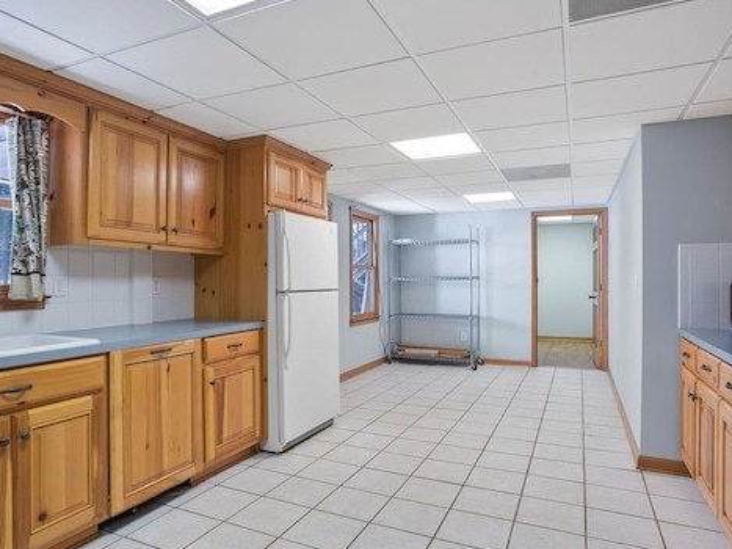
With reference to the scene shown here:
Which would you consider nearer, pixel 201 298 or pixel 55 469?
pixel 55 469

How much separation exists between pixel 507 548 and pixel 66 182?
292 cm

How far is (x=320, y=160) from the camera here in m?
4.04

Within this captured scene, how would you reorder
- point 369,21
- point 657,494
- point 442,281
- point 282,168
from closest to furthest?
point 369,21, point 657,494, point 282,168, point 442,281

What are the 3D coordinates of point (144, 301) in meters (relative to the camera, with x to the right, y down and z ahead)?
(-1.53, 0.19, 3.23)

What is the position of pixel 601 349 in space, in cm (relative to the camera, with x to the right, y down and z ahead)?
(315, 100, 669)

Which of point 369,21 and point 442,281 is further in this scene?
point 442,281

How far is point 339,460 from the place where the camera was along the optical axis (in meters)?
3.30

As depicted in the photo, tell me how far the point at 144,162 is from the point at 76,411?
5.00ft

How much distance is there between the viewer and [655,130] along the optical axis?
322 centimetres

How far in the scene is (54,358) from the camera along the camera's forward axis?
203 cm

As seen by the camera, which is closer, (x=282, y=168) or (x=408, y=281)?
(x=282, y=168)

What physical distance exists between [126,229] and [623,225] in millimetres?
4161

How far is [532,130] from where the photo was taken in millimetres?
3360

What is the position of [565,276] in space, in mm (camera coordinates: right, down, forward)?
(3767, 39, 9402)

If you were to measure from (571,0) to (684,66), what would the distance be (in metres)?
0.94

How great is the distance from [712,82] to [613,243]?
3.29 metres

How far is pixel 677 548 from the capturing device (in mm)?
2289

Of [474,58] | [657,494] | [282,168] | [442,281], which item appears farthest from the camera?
[442,281]

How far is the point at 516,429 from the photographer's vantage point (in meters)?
4.03

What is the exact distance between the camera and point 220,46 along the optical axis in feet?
6.81

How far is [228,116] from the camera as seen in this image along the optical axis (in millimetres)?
2999

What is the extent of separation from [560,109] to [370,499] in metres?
2.53
